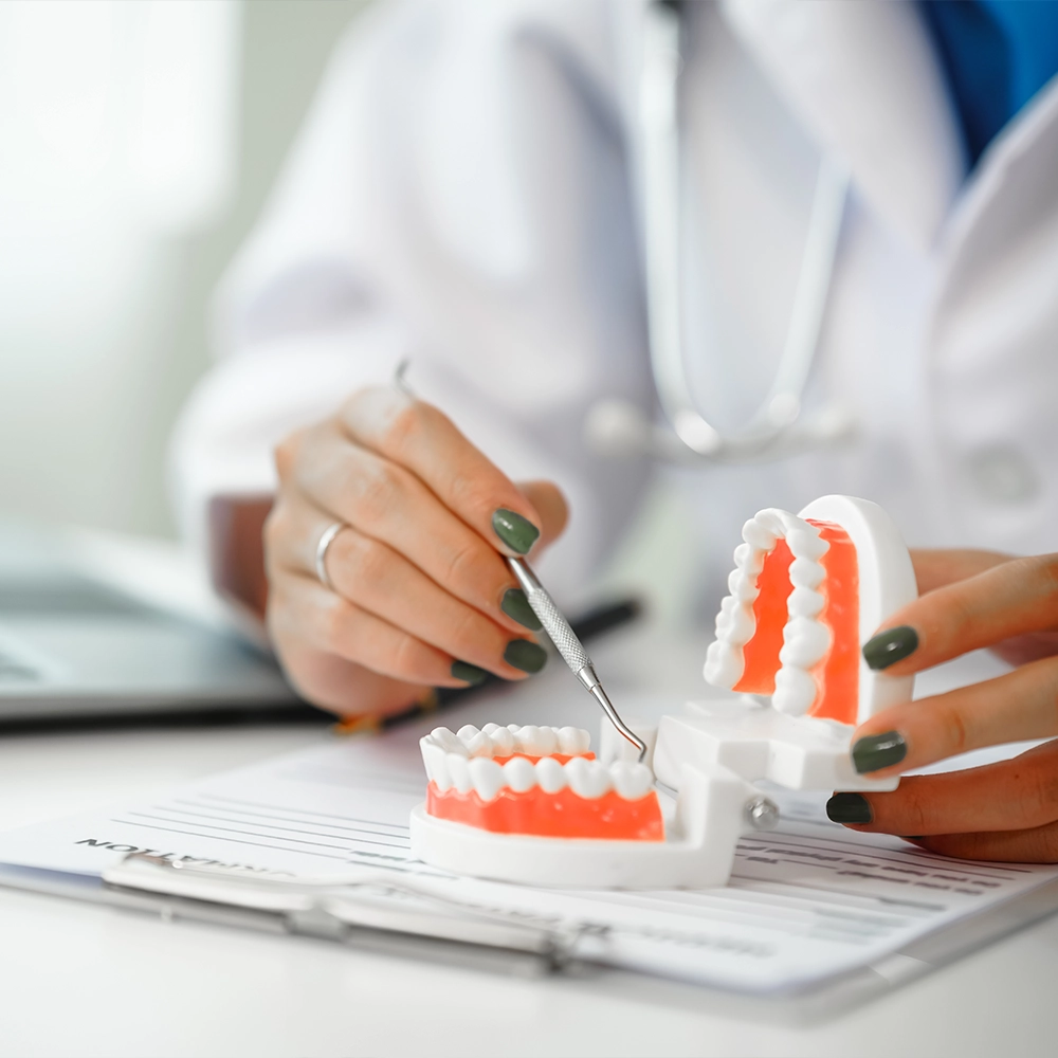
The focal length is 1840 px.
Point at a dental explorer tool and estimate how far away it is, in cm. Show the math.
Position in the image: (568, 646)
Edge pixels: (509, 558), (642, 759)
Size in pixels = √((642 - 509)² + (759 - 558)²) = 241 px
Real size ≈ 6.6 cm
Distance from the camera = focal length × real size / size in pixels = 1840 × 6.6 / 241 = 50.4 cm
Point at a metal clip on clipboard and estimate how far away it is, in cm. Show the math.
Position in the image: (352, 912)
Edge pixels: (103, 878), (602, 937)
Size in pixels = √((602 - 103)² + (937 - 878)²) = 502 px
Real size ≈ 11.7 cm
Distance from the camera = focal length × real size / size in pixels = 1840 × 11.7 / 502 = 42.9 cm
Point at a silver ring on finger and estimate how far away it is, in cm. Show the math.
Position in the image: (323, 552)
Edge pixels: (323, 585), (333, 523)
Size in pixels = √((333 - 323)² + (585 - 523)²) = 63 px
Real size ≈ 2.1 cm
Distance from the camera = focal length × real size / size in pixels = 1840 × 2.1 / 63 = 61.3 cm
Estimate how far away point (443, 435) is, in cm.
56.6
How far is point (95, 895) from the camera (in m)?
0.449
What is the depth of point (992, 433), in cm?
73.3
